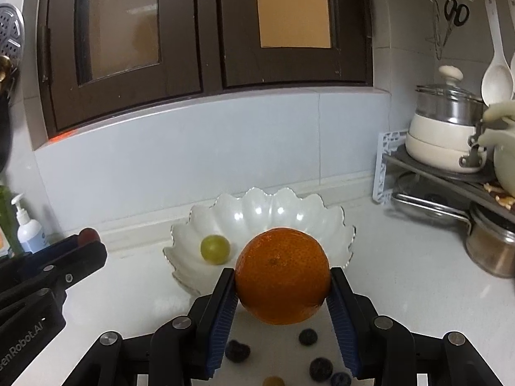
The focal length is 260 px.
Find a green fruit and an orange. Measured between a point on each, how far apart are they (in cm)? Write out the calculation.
Green fruit: pixel (214, 248), depth ≈ 38.5 cm
Orange: pixel (283, 280), depth ≈ 10.1 cm
Offset in the image plane ≈ 11.2 cm
Depth offset = 38.5 − 10.1 = 28.4 cm
Distance = √(offset in the image plane² + depth offset²) = √(11.2² + 28.4²) = 30.5 cm
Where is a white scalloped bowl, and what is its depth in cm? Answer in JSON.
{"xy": [256, 212], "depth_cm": 48.8}
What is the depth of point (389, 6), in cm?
41.2
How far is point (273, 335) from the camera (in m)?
0.293
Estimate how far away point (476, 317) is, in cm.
26.5
